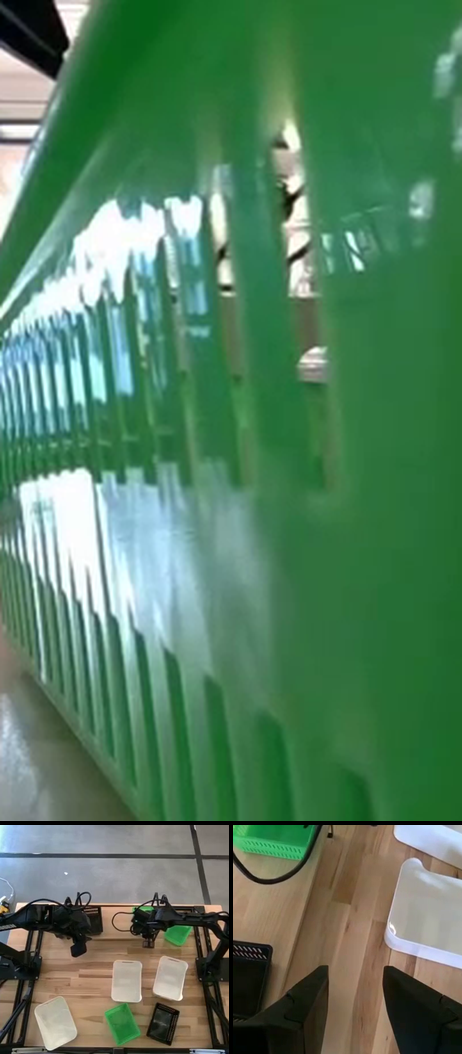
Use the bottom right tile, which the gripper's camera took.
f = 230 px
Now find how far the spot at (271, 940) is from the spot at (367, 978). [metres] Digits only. 0.171
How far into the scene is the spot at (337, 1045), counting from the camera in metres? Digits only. 0.361
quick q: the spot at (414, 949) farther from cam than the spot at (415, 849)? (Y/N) N
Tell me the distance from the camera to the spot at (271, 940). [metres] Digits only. 0.362
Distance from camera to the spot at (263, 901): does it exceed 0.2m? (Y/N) Y
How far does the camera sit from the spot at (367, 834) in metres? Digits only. 0.473
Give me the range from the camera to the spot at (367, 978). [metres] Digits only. 0.391
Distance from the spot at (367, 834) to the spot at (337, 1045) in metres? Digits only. 0.404
